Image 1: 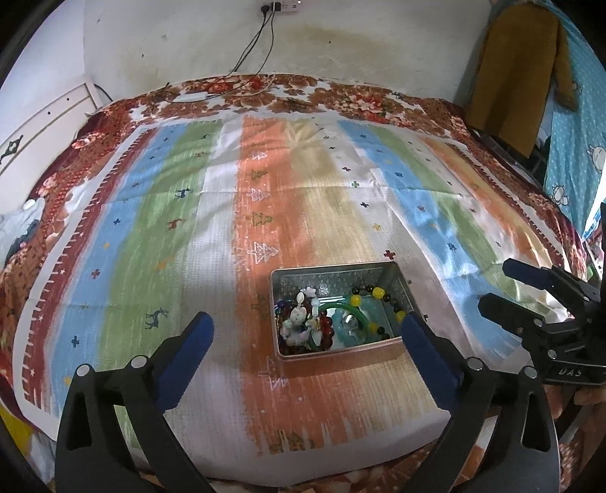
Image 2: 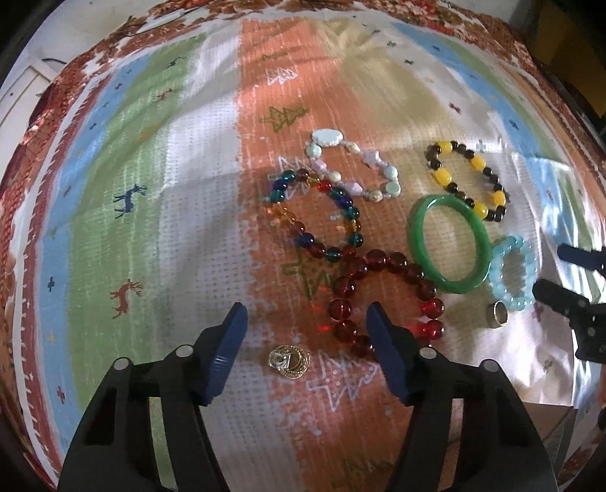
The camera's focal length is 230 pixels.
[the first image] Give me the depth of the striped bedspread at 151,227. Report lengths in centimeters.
approx. 31.7 centimetres

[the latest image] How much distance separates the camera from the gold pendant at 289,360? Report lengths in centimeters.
approx. 11.9 centimetres

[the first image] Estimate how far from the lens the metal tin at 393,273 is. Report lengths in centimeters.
approx. 24.5 centimetres

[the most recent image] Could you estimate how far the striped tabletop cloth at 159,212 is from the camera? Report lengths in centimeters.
approx. 14.6 centimetres

